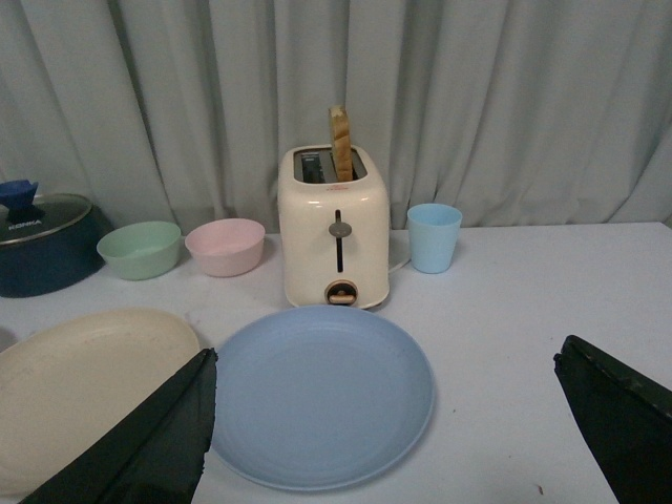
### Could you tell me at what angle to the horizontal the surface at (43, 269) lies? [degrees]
85°.

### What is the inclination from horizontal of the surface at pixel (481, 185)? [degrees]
81°.

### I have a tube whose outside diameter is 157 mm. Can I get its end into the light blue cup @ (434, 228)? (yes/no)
No.

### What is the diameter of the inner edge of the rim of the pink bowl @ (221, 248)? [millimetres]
111 mm.

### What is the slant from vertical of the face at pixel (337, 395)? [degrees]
89°.

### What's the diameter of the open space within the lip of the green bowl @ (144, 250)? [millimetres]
109 mm.

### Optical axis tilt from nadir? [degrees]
60°.

